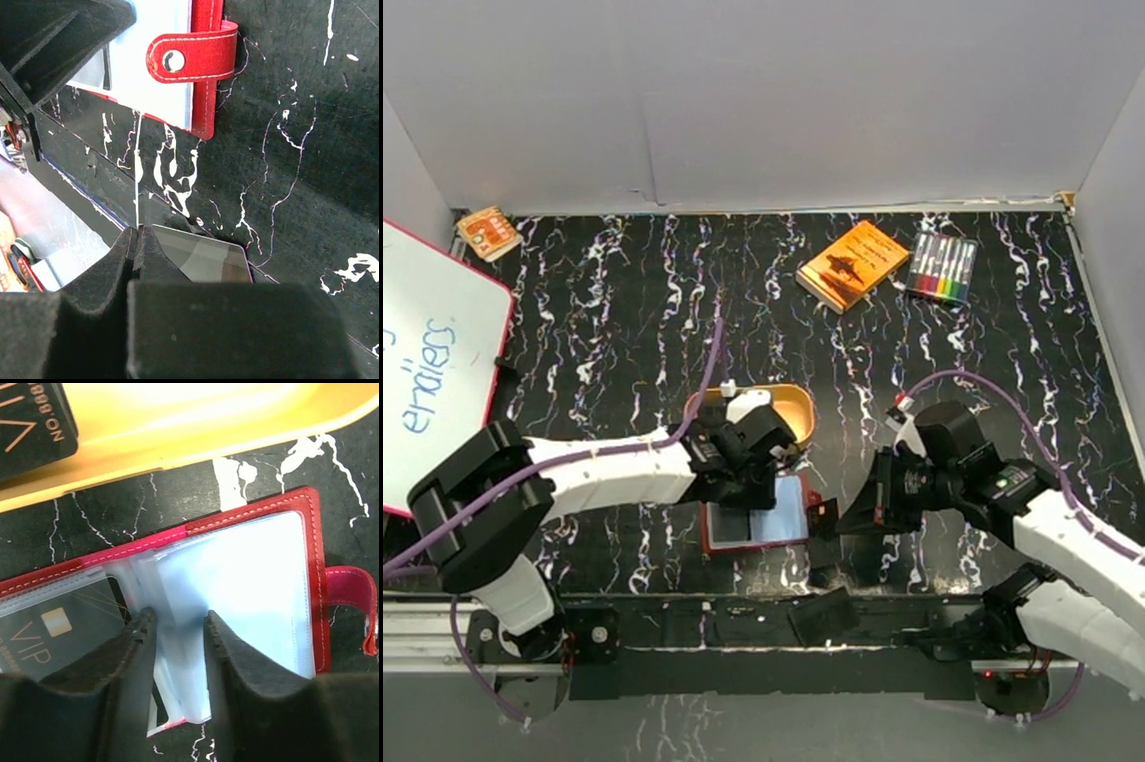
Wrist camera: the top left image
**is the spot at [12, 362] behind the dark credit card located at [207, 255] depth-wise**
no

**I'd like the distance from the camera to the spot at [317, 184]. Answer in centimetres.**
16.8

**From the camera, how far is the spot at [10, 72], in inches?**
6.1

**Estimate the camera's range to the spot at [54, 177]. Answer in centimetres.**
41.8

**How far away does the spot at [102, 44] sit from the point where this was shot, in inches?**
7.4

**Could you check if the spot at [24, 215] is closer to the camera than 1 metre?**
yes

